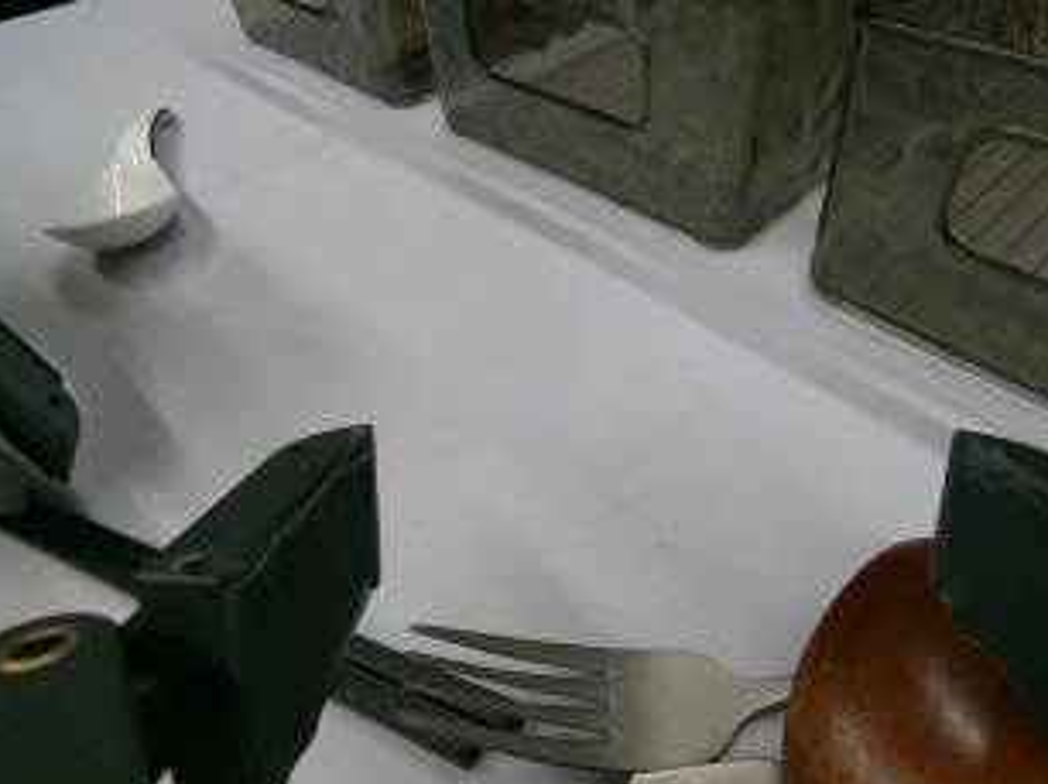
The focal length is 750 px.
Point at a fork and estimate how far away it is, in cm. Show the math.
Location: (645, 710)
Edges: (408, 687), (749, 721)
Span in pixels = √((749 - 408)² + (721 - 687)²) = 343 px
Physical span ≈ 6.6 cm
Depth = focal length × physical span / span in pixels = 750 × 6.6 / 343 = 14.4 cm
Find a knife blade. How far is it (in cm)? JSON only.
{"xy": [707, 782], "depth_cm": 13.0}
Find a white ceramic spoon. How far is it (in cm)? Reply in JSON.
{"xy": [125, 207], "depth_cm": 26.6}
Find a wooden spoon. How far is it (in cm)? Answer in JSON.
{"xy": [916, 744], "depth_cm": 11.3}
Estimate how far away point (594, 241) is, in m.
0.25
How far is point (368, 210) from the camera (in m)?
0.27
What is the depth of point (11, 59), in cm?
40.9
